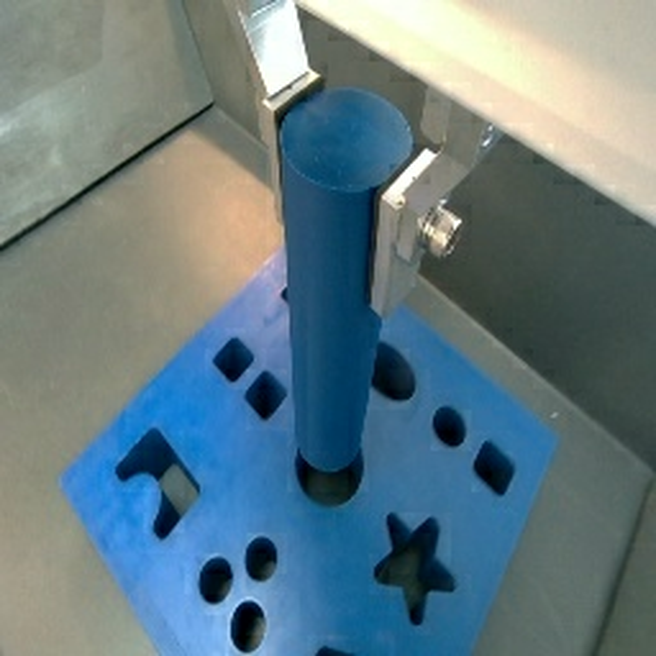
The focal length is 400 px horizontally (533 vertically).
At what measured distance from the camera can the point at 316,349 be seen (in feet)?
0.488

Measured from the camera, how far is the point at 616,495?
29.5 cm

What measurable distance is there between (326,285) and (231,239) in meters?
0.289

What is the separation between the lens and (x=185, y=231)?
0.400m

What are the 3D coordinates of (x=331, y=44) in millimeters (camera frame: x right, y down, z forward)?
(10, -183, 342)

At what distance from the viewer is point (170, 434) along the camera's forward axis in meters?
0.257

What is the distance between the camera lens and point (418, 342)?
293 millimetres

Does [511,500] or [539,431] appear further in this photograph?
[539,431]

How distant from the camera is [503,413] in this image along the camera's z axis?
0.882 ft

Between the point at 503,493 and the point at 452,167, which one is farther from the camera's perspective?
the point at 503,493

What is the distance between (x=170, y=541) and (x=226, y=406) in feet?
0.229

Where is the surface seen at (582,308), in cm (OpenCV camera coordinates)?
(19.2, -1.0, 29.0)

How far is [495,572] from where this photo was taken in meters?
0.225

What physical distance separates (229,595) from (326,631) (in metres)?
0.055

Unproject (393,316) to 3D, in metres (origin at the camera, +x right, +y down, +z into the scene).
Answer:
(0.055, -0.006, 0.304)

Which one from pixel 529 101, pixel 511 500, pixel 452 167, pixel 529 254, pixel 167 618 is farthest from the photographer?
pixel 529 254

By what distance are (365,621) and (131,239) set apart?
1.094 feet

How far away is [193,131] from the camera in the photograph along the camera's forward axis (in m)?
0.472

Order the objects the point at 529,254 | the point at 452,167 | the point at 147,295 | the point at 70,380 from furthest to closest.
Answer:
the point at 147,295
the point at 70,380
the point at 529,254
the point at 452,167

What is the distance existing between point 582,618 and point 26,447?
1.326 ft

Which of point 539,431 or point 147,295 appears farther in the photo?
point 147,295

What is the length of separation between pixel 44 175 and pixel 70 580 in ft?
0.985

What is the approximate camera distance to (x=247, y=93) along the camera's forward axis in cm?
44.3
